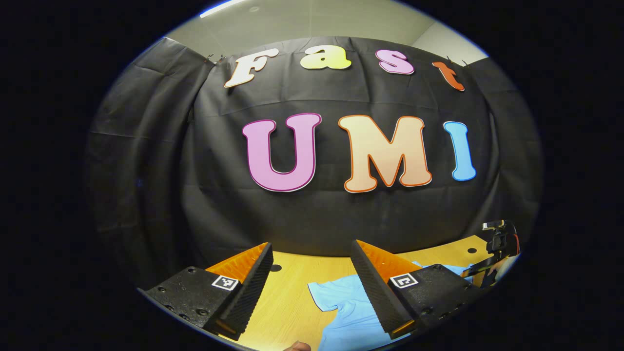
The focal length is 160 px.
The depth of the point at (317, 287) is 0.360 meters.
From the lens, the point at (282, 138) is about 0.548 meters away.
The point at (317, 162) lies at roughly 0.520 meters from the camera.
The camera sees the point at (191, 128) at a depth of 0.641 meters.
